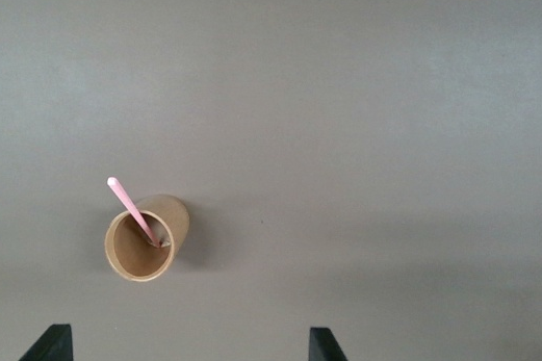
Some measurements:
<question>Gripper pointing at the pale-pink chopstick at <112, 182> with under 4cm of offset from its axis? Return a boolean.</question>
<answer>False</answer>
<question>Ignoring left-right and up-down, how far ahead of the fingers along the gripper's axis is the tan-brown cup at <140, 261> in centimeters? Leave out the unit.</question>
<answer>35.2</answer>
<question>The tan-brown cup at <140, 261> sideways from the fingers: how far in centimeters? Leave out the unit. Count right as positive.</question>
<answer>-8.9</answer>
